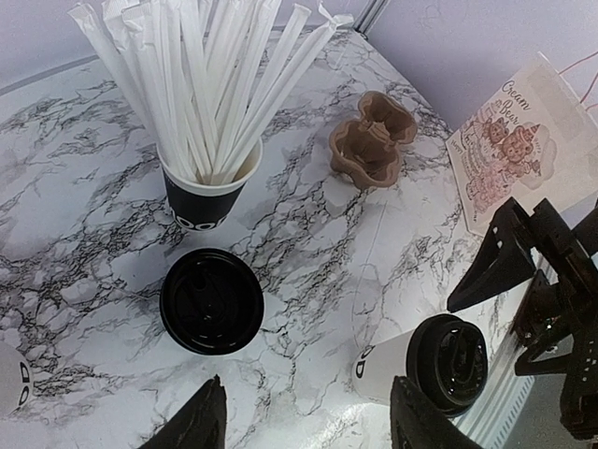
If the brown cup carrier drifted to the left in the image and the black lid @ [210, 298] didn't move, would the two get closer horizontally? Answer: Yes
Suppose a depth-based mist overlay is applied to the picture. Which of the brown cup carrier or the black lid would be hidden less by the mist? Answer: The black lid
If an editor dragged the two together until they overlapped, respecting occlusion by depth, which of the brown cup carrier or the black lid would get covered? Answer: The brown cup carrier
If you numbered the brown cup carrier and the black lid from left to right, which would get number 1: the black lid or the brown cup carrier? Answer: The black lid
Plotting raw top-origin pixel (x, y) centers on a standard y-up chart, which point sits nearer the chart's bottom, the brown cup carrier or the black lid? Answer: The brown cup carrier
